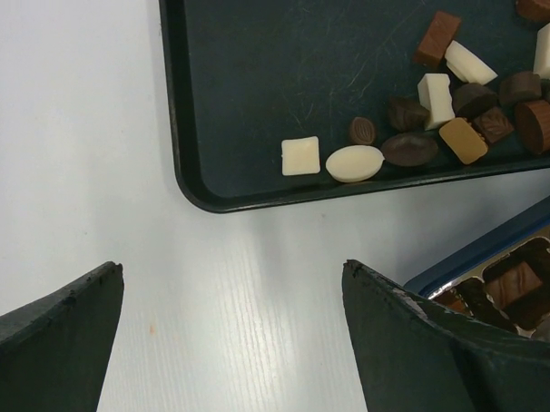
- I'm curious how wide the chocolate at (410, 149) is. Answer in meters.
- Looks like 0.023 meters.
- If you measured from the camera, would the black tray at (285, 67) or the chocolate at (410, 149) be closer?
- The closer one is the chocolate.
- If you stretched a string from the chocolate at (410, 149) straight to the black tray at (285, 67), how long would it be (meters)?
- The distance is about 0.119 meters.
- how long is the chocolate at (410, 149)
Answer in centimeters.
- 3.7 centimeters end to end.
